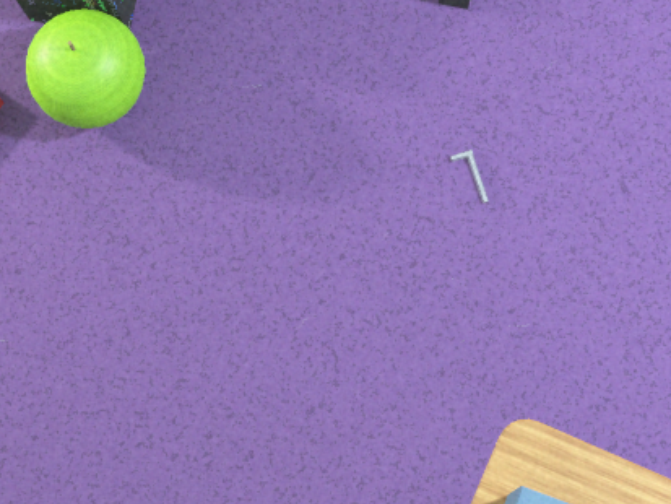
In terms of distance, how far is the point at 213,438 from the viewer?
2.704 ft

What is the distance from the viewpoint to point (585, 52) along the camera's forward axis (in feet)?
2.852

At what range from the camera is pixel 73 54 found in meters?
0.811

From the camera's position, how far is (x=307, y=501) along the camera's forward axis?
814 millimetres
